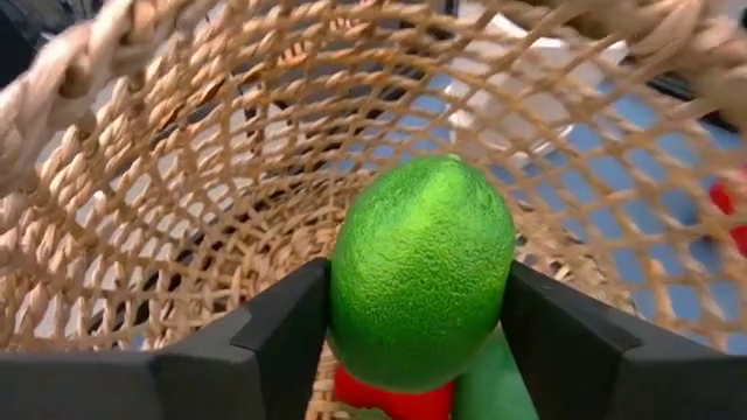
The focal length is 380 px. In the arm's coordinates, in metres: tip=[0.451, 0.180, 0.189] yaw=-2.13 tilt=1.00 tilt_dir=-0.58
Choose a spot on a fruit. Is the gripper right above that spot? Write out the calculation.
Fruit: at (350, 292)
Going straight down, the gripper lands at: (411, 279)
Error right in the image ≈ -0.016 m
Error up in the image ≈ -0.010 m
Image right, in the arm's axes = (cos(yaw), sin(yaw)) = (cos(-2.13), sin(-2.13)) = (-0.531, -0.848)
Image up, in the arm's axes = (-sin(yaw), cos(yaw)) = (0.848, -0.531)
Move = error right × image right + error up × image up = -0.016 × (-0.531, -0.848) + (-0.010) × (0.848, -0.531) = (0.000, 0.019) m
New position = tip + move = (0.451, 0.180) + (0.000, 0.019) = (0.451, 0.199) m
Length of the move = √(0.000² + 0.019²) = 0.019 m
Lined up (within 0.02 m)? 0.019 < 0.02, so yes
